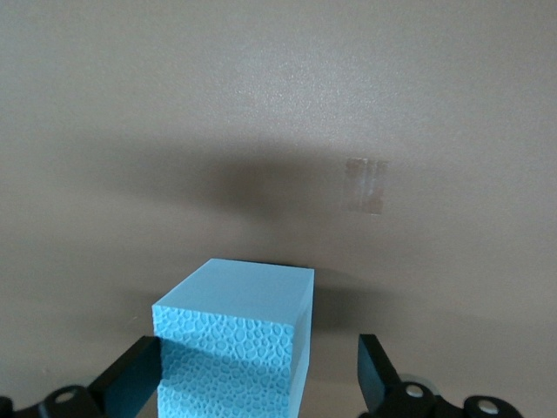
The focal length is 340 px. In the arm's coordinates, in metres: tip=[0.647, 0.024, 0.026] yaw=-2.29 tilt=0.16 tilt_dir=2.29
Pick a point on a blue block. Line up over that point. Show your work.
Blue block: pixel (232, 326)
Where the gripper would land: (260, 340)
Offset right in the picture ~ -0.008 m
Offset up in the picture ~ 0.023 m
Picture right, in the arm's axes = (cos(yaw), sin(yaw)) = (cos(-2.29), sin(-2.29)) = (-0.659, -0.752)
Picture up, in the arm's axes = (-sin(yaw), cos(yaw)) = (0.752, -0.659)
Move = offset right * picture right + offset up * picture up = -0.008 * (-0.659, -0.752) + 0.023 * (0.752, -0.659) = (0.023, -0.009) m
Goal = tip + move = (0.647, 0.024) + (0.023, -0.009) = (0.670, 0.015) m
Distance to move = sqrt(0.023**2 + (-0.009)**2) = 0.025 m
Lined up to begin with (within 0.02 m)? 0.025 >= 0.02, so no
